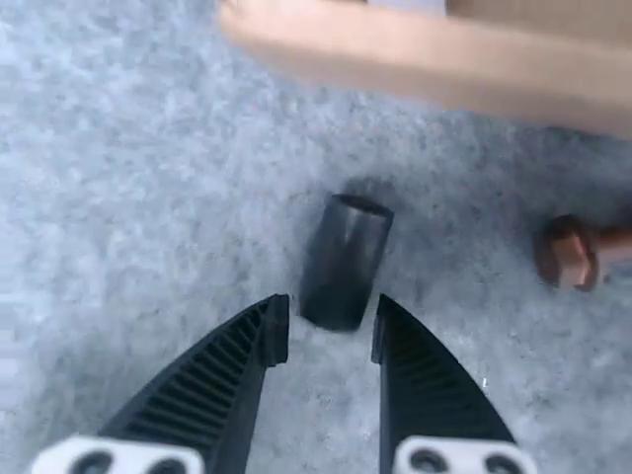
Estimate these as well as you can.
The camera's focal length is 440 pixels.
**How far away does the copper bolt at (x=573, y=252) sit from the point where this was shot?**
approx. 10.8 centimetres

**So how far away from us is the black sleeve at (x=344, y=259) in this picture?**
approx. 11.5 centimetres

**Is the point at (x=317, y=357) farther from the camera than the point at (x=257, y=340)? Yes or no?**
yes

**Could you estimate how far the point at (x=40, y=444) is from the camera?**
approx. 15.6 centimetres

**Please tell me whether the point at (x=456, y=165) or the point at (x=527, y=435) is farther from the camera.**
the point at (x=527, y=435)

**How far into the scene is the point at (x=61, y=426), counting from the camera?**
approx. 15.3 centimetres

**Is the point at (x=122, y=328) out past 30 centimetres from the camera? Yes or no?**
no

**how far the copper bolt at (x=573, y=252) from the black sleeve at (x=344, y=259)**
approx. 5.6 centimetres

